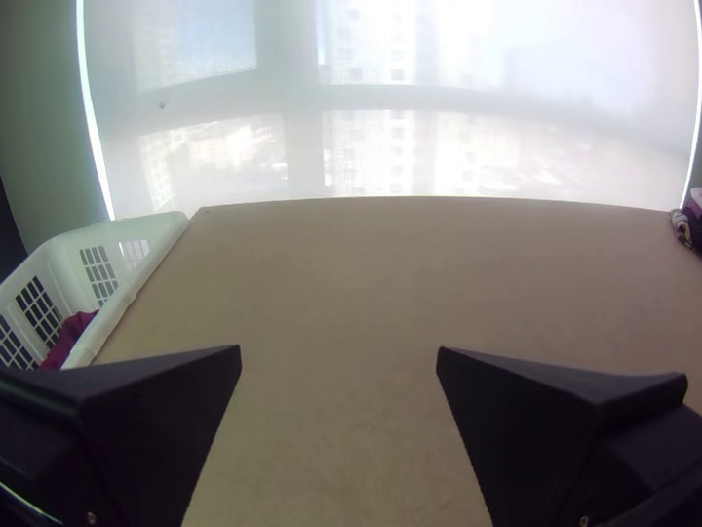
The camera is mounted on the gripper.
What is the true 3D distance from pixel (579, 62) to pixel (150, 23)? About 106.3 cm.
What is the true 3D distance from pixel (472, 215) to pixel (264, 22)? About 58.1 cm.
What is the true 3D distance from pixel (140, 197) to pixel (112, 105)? About 26.8 cm.
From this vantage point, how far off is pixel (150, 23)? It's roughly 53.4 cm from the lens.
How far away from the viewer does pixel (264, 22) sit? I'd say 57.1 cm.
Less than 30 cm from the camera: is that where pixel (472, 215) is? no
